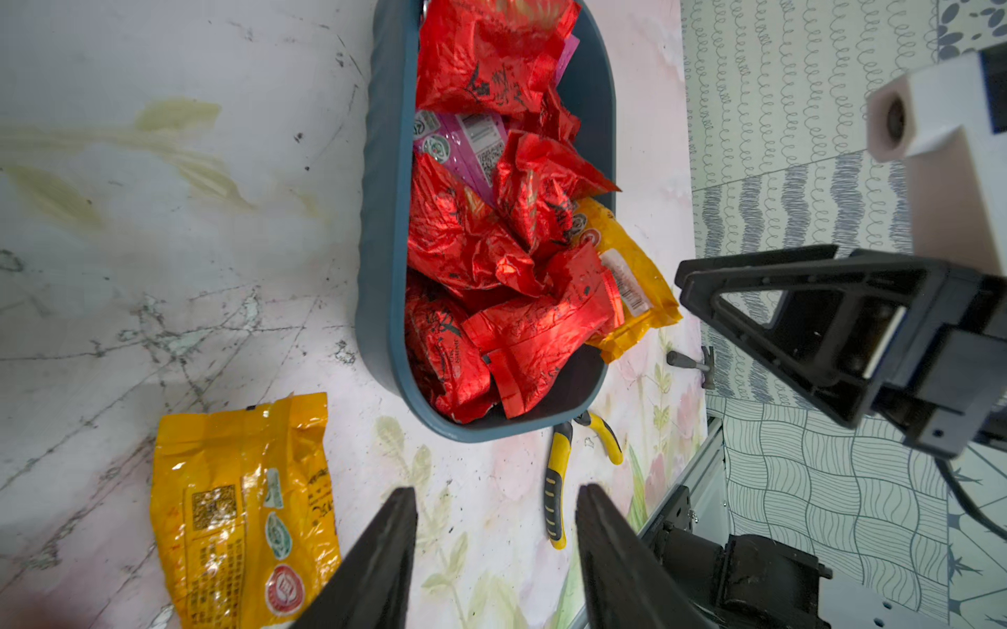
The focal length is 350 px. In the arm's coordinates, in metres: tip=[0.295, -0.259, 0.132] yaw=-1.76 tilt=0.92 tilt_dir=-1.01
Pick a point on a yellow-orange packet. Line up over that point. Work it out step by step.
Yellow-orange packet: pixel (243, 520)
Where the gripper would land: (338, 433)
Gap right in the picture ≈ -0.043 m
Gap up in the picture ≈ -0.017 m
Picture right, in the arm's axes = (cos(yaw), sin(yaw)) = (cos(-1.76), sin(-1.76)) = (-0.188, -0.982)
Picture up, in the arm's axes = (-sin(yaw), cos(yaw)) = (0.982, -0.188)
Move = gap right × picture right + gap up × picture up = -0.043 × (-0.188, -0.982) + (-0.017) × (0.982, -0.188) = (-0.009, 0.045) m
Goal = tip + move = (0.295, -0.259) + (-0.009, 0.045) = (0.286, -0.214) m
Length of the move = √((-0.009)² + 0.045²) = 0.046 m
Lined up already (within 0.02 m)? 0.046 ≥ 0.02, so no
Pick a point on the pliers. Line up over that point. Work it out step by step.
Pliers: pixel (554, 475)
Where the gripper would land: (338, 433)
Gap right in the picture ≈ 0.169 m
Gap up in the picture ≈ -0.056 m
Picture right, in the arm's axes = (cos(yaw), sin(yaw)) = (cos(-1.76), sin(-1.76)) = (-0.188, -0.982)
Picture up, in the arm's axes = (-sin(yaw), cos(yaw)) = (0.982, -0.188)
Move = gap right × picture right + gap up × picture up = 0.169 × (-0.188, -0.982) + (-0.056) × (0.982, -0.188) = (-0.087, -0.155) m
Goal = tip + move = (0.295, -0.259) + (-0.087, -0.155) = (0.208, -0.414) m
Length of the move = √((-0.087)² + (-0.155)²) = 0.178 m
Lined up already (within 0.02 m)? 0.178 ≥ 0.02, so no
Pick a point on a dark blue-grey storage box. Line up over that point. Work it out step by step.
Dark blue-grey storage box: pixel (585, 88)
Where the gripper would land: (338, 433)
Gap right in the picture ≈ 0.138 m
Gap up in the picture ≈ 0.211 m
Picture right, in the arm's axes = (cos(yaw), sin(yaw)) = (cos(-1.76), sin(-1.76)) = (-0.188, -0.982)
Picture up, in the arm's axes = (-sin(yaw), cos(yaw)) = (0.982, -0.188)
Move = gap right × picture right + gap up × picture up = 0.138 × (-0.188, -0.982) + 0.211 × (0.982, -0.188) = (0.181, -0.175) m
Goal = tip + move = (0.295, -0.259) + (0.181, -0.175) = (0.476, -0.434) m
Length of the move = √(0.181² + (-0.175)²) = 0.252 m
Lined up already (within 0.02 m)? 0.252 ≥ 0.02, so no
